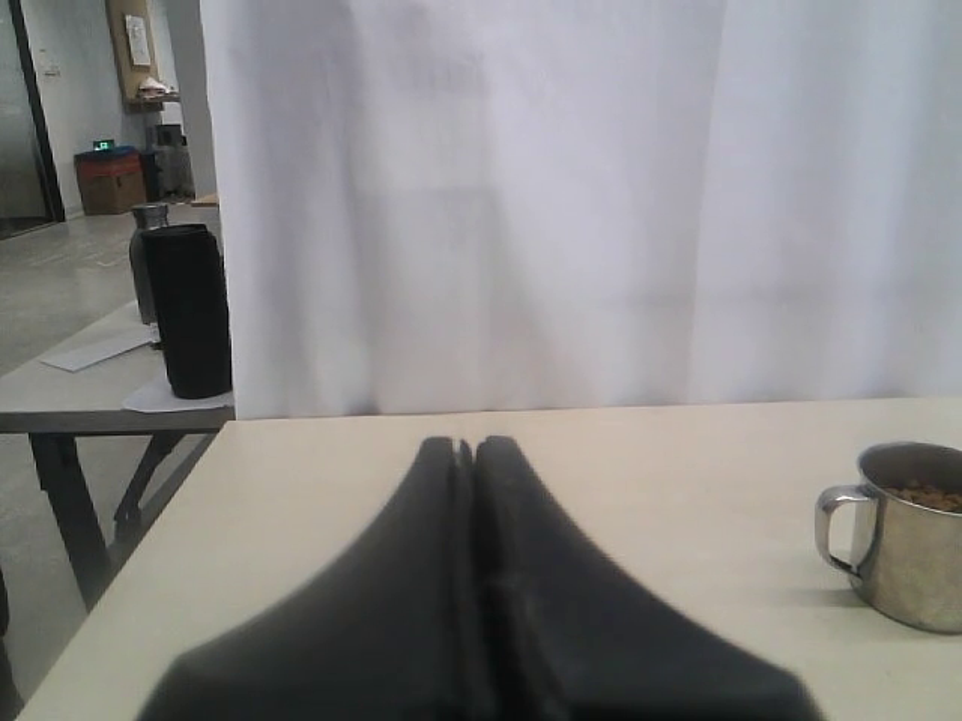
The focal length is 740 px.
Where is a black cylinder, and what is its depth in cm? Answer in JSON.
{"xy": [188, 308], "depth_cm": 78.2}
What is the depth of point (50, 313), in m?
3.10
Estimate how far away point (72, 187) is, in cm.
439.7
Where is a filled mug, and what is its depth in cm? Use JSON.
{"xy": [908, 535], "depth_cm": 40.0}
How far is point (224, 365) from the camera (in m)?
0.81
